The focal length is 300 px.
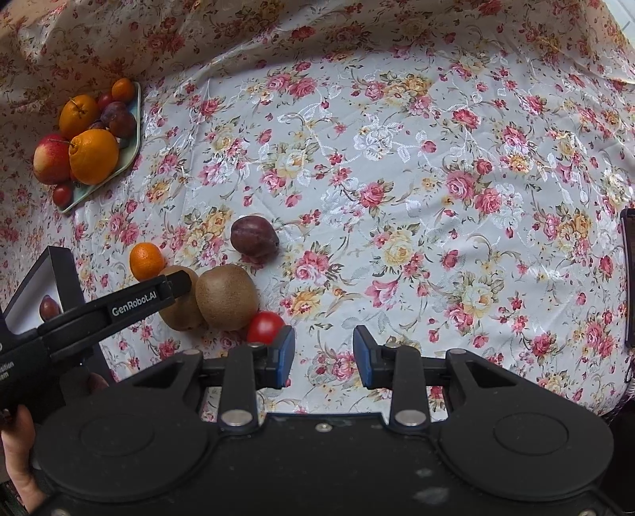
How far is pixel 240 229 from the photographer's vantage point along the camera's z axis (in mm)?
230

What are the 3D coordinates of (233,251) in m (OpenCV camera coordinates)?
(-0.084, -0.008, 0.258)

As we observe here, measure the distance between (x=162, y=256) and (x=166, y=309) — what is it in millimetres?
64

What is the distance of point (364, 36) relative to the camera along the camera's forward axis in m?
0.256

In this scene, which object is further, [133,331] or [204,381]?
[133,331]

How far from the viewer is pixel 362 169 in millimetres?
250

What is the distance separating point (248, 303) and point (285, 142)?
151 mm

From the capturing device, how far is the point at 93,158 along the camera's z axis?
0.789ft

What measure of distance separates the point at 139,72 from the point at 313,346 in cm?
40.2

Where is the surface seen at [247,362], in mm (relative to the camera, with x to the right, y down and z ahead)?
(-23, 30, 81)

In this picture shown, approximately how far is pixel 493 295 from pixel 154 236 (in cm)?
33.2

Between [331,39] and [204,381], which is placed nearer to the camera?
[204,381]

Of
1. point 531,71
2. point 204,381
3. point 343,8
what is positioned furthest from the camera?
point 531,71

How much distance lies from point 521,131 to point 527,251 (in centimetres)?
12.6

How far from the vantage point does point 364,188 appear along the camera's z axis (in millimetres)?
249

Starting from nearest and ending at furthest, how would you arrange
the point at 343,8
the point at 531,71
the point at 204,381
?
the point at 204,381 → the point at 343,8 → the point at 531,71

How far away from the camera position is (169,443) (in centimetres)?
4.4

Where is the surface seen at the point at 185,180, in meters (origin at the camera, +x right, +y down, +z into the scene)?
(-0.142, -0.082, 0.270)

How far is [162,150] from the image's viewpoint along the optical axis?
0.281m

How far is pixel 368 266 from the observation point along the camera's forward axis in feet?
0.797

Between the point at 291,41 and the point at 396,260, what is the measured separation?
0.835 feet

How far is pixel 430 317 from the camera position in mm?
233
